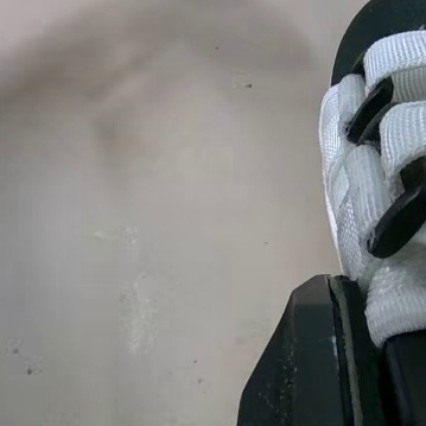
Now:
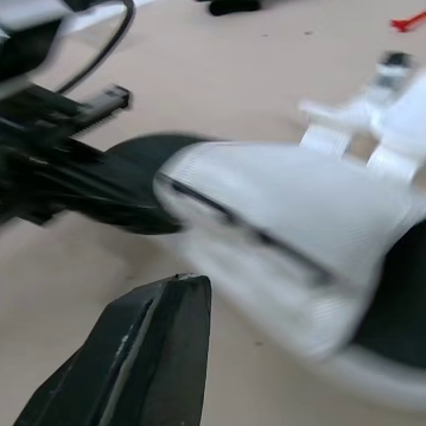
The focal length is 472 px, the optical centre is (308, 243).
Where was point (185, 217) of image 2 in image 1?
moved
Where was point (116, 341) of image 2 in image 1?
on the gripper
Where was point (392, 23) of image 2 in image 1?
out of view
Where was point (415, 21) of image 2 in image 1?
out of view
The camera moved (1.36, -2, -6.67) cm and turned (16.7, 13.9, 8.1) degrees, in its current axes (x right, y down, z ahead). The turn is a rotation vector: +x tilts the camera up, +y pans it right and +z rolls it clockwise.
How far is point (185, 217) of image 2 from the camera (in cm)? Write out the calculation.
In image 1: it moved, so can't triangulate
Depth: about 20.1 cm
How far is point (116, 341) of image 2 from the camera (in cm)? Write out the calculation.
In image 1: it moves with the camera, so can't triangulate
Depth: about 6.6 cm
